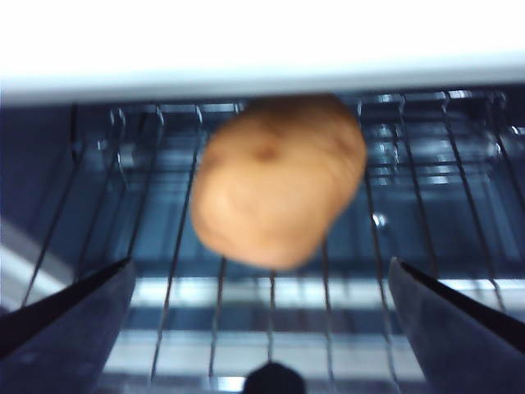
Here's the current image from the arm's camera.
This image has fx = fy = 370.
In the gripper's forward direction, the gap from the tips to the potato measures 0.7 cm.
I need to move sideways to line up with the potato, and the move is 0.5 cm right.
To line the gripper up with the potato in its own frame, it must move 3.5 cm up.
